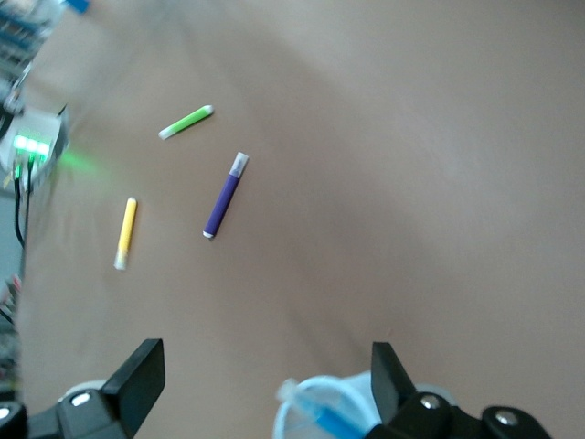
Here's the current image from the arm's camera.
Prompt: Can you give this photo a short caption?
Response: Three colourful markers on a brown surface

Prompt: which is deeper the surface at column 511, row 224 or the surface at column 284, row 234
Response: the surface at column 284, row 234

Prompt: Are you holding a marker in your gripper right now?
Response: No, there is no marker between my gripper's fingers.

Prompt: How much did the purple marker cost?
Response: Can't tell from the photo

